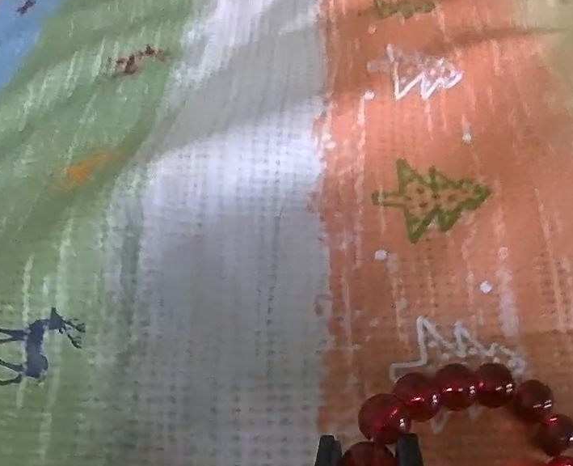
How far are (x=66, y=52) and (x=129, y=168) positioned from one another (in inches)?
5.15

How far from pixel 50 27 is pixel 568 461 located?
0.37m

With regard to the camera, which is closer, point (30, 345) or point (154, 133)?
point (30, 345)

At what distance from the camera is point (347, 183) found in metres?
0.18

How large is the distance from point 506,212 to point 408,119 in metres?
0.06

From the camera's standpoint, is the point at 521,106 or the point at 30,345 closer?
the point at 30,345

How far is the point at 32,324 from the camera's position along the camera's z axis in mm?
160

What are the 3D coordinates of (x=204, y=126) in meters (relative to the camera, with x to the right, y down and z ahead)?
(-0.035, -0.045, 0.204)

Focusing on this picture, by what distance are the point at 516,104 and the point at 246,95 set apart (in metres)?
0.12

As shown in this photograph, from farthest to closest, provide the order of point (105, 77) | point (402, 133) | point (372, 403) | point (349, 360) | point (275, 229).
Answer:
point (105, 77) > point (402, 133) > point (275, 229) > point (349, 360) > point (372, 403)

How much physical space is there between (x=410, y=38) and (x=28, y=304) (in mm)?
205

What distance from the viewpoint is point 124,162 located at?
19.9cm

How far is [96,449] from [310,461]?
66 mm

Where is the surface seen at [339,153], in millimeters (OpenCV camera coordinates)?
(20, -31, 188)

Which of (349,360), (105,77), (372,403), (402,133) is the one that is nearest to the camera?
(372,403)

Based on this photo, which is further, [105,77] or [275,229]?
[105,77]

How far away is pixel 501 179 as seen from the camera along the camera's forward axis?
17.6 cm

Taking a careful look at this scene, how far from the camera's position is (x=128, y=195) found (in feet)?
0.60

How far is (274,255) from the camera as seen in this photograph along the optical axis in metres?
0.17

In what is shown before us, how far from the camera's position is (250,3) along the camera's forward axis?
265 millimetres

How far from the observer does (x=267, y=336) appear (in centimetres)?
15.0

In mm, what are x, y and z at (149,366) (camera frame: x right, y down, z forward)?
(-44, 40, 148)

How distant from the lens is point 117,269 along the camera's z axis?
167 millimetres
